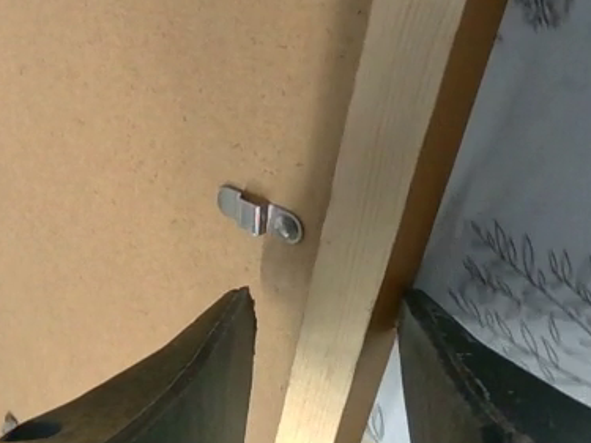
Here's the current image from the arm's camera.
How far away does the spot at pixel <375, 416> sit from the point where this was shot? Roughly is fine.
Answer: 172 millimetres.
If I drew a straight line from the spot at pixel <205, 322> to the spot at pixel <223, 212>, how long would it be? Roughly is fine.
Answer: 49 millimetres.
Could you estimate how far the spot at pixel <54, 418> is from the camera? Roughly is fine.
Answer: 82 millimetres.
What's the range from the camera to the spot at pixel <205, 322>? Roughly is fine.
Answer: 121 millimetres.
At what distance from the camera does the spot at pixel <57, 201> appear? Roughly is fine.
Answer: 209 millimetres.
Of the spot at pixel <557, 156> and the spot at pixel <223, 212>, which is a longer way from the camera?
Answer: The spot at pixel <223, 212>.
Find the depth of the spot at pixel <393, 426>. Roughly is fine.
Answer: 169 millimetres.
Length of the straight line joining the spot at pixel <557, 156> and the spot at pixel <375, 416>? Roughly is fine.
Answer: 85 millimetres.
